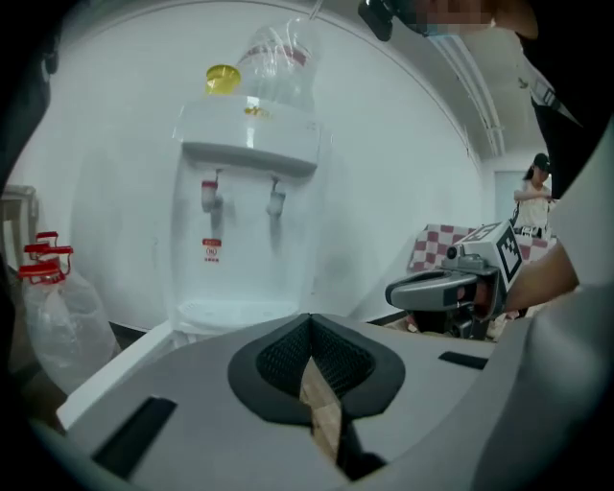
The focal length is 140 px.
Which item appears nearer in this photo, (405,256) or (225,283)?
(225,283)

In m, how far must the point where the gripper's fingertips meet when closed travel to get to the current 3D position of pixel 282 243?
0.194

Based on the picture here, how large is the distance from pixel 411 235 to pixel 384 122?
706 millimetres

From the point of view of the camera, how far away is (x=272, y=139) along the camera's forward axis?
0.689ft

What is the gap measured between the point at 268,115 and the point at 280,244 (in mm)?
241

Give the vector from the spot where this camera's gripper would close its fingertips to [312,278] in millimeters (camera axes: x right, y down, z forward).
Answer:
(1, 18, 186)

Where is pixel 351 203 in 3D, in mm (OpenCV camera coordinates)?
(195, -184, 622)

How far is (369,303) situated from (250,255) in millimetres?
775

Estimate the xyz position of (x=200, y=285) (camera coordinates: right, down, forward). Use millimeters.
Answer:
(-208, 79, 238)

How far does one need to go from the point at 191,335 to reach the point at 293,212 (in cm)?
36.5

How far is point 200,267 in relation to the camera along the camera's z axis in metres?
0.235

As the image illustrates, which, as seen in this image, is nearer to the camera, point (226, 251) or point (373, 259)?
point (226, 251)

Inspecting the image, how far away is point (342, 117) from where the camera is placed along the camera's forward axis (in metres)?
0.538

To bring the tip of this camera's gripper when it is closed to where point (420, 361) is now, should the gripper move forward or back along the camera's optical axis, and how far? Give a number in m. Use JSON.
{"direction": "back", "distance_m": 0.066}

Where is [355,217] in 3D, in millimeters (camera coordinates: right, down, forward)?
(218, -126, 641)

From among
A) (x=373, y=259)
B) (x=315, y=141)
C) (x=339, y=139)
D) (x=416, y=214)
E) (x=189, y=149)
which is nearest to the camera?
(x=189, y=149)

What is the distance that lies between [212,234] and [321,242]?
0.436 m

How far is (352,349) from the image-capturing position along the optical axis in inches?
2.40

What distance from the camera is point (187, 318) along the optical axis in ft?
0.677

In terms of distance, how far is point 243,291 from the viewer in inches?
10.71

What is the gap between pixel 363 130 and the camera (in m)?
0.582

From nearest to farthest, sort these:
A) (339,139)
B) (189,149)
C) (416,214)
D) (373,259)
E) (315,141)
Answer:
(189,149), (315,141), (339,139), (373,259), (416,214)

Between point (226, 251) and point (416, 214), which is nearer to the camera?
point (226, 251)

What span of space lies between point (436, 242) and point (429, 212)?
278 mm

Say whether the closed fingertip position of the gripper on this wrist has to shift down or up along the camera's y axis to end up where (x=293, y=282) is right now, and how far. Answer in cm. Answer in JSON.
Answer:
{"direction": "down", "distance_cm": 2.7}

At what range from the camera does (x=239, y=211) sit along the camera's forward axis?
0.246 metres

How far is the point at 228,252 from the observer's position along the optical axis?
251mm
